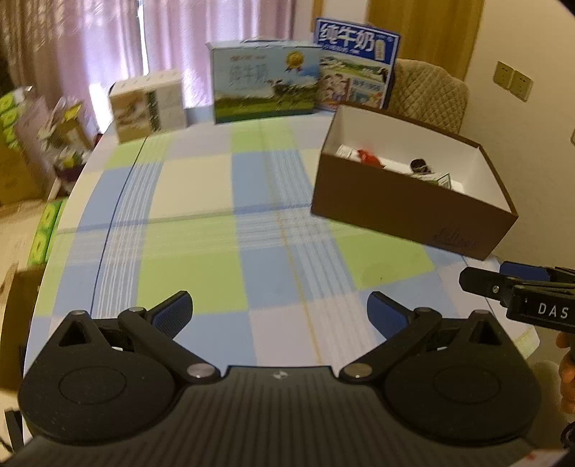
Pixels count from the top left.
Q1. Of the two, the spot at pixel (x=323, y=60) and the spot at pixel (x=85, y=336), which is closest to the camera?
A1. The spot at pixel (x=85, y=336)

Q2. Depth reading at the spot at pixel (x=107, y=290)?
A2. 0.310 metres

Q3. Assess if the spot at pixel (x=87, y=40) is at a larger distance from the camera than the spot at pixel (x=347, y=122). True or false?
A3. True

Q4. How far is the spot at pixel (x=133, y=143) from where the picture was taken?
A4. 0.557 metres

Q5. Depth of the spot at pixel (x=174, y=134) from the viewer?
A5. 0.587 metres

